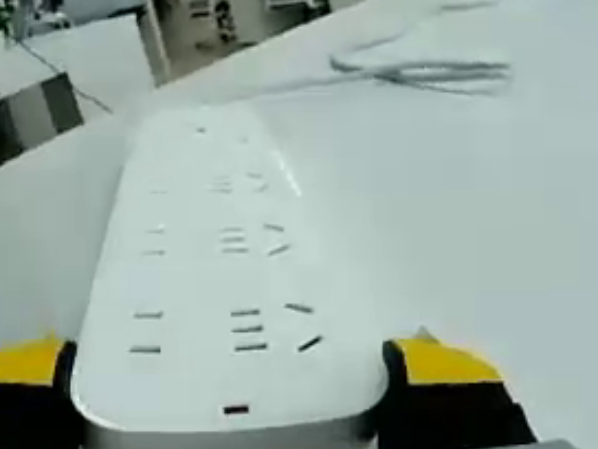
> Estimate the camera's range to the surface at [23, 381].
In camera coordinates, the surface at [23, 381] has a depth of 7.9 cm.
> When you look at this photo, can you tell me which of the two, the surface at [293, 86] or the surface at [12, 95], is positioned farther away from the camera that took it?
Seen from the camera, of the surface at [293, 86] and the surface at [12, 95] the further one is the surface at [12, 95].
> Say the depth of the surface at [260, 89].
The distance from the camera to the surface at [260, 89] is 40.5 cm.
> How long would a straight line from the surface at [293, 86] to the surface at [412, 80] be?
The estimated distance from the surface at [412, 80] to the surface at [293, 86] is 10.6 cm.
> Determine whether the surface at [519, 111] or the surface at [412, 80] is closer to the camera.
Measured from the camera, the closer of the surface at [519, 111] and the surface at [412, 80] is the surface at [519, 111].
